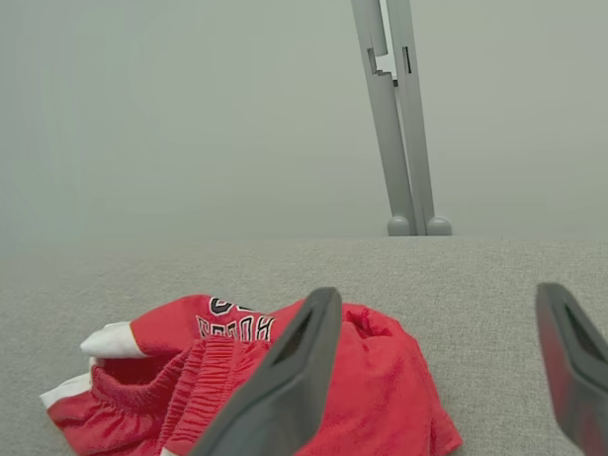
Is pixel <354, 156> in front of pixel <604, 314>, as seen from the camera?
(A) No
(B) Yes
(A) No
Is pixel <371, 119> in front of pixel <413, 23>, as seen from the camera?
(A) Yes
(B) No
(B) No
Is pixel <578, 4> in front of pixel <244, 334>, as seen from the camera?
(A) Yes
(B) No
(B) No
what depth is pixel <14, 14> at
(A) 140 centimeters
(B) 91 centimeters
(B) 91 centimeters
